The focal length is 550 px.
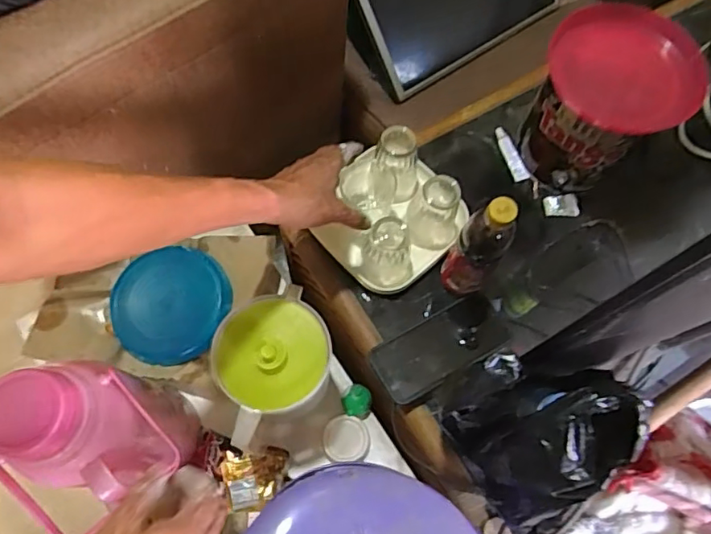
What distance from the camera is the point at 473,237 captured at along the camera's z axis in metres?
0.60

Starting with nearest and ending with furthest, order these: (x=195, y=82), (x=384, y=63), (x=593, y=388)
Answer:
(x=593, y=388)
(x=195, y=82)
(x=384, y=63)

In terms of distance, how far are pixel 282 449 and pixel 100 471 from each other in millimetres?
283

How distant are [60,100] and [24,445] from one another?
343 millimetres

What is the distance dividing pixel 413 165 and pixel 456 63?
0.39 meters

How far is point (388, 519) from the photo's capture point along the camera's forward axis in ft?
1.52

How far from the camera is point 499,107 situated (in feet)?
2.69

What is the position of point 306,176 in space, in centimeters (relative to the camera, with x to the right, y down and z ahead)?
(-5.0, -9.3, 57.1)

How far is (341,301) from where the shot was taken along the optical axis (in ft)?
2.29

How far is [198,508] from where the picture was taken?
432mm

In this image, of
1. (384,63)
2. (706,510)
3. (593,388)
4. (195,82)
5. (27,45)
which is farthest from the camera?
(384,63)

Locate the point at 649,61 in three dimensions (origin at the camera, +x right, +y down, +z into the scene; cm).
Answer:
(33.6, -23.5, 63.3)

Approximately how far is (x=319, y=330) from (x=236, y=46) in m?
0.37

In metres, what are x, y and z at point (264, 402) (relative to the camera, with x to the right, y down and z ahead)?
(-0.104, 0.154, 0.629)

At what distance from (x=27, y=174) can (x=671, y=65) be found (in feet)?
2.11

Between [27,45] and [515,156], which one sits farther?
[515,156]

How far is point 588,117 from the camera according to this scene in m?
0.65

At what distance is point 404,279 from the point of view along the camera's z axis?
27.63 inches

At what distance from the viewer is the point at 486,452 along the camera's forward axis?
1.753 ft

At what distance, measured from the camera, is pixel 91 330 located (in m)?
0.80

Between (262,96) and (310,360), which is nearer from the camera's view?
(310,360)

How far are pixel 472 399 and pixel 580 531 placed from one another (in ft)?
1.46

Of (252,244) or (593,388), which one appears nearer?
(593,388)
